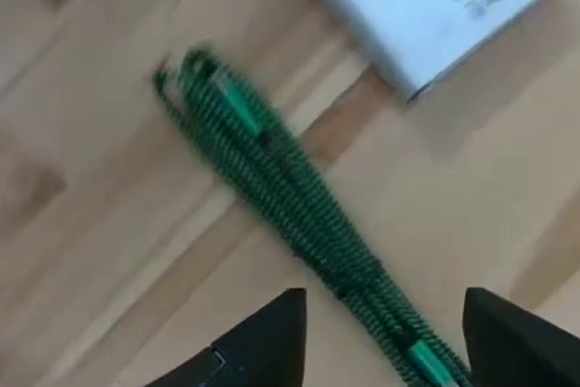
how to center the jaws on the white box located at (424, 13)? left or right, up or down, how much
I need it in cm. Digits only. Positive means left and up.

(-1.4, 7.2)

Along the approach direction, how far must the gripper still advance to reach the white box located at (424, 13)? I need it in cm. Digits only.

7.9

